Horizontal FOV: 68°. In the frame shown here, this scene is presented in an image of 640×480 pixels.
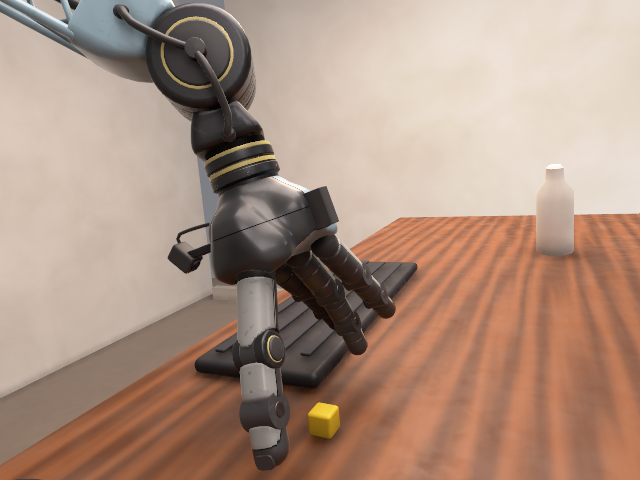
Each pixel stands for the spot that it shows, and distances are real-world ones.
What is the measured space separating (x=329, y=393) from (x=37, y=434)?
1836 millimetres

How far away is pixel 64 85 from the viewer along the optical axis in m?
2.44

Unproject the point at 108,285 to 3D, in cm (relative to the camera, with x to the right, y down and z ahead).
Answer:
(-121.1, 26.1, 270.4)

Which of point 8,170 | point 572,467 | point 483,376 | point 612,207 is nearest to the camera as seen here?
point 572,467

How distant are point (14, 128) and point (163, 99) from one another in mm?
1064

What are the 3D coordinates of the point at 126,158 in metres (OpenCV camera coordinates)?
(-1.157, -0.487, 2.823)

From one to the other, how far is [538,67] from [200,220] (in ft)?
7.78

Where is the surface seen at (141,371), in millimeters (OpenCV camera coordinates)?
(-877, 646, 2319)

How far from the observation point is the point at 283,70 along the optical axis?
2.98 m

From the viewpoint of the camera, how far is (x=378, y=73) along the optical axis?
274.6cm

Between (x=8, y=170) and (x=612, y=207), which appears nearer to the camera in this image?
(x=8, y=170)

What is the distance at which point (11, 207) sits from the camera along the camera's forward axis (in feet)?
7.20

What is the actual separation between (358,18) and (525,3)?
0.89 metres

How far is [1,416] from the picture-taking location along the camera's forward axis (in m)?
1.99

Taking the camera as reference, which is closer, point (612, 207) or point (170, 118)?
point (612, 207)

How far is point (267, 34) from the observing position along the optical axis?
2972 millimetres

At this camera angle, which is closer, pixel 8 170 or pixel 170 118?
pixel 8 170

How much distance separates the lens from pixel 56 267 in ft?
7.89

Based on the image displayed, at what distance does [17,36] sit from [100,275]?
1249 millimetres

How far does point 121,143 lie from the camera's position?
9.147 feet

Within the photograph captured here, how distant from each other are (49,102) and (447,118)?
2.09 m

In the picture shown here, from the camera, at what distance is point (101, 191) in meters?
2.66

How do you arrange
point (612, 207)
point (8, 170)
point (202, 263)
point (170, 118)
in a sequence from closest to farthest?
point (8, 170) < point (612, 207) < point (170, 118) < point (202, 263)
